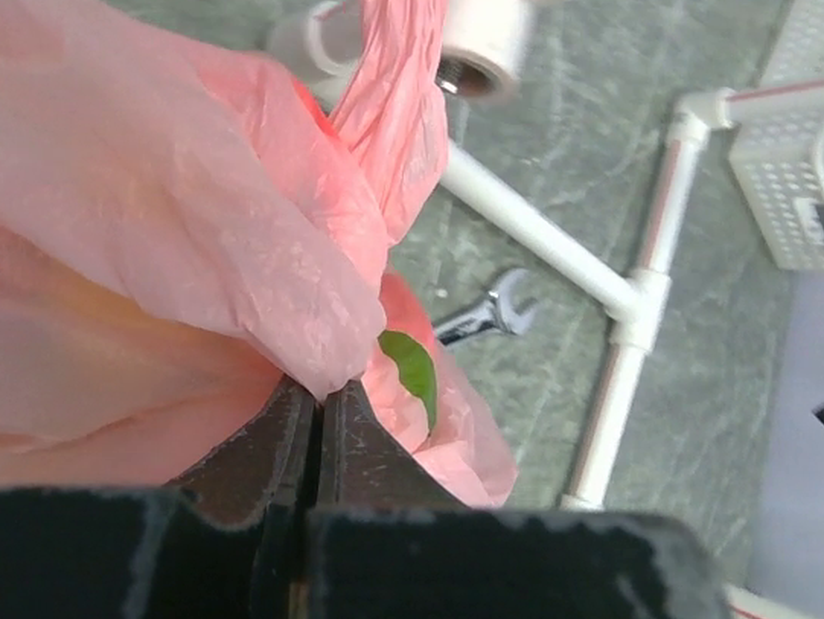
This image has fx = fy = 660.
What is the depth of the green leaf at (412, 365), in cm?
18.3
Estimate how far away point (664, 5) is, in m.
0.565
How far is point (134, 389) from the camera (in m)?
0.150
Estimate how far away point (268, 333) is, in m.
0.124
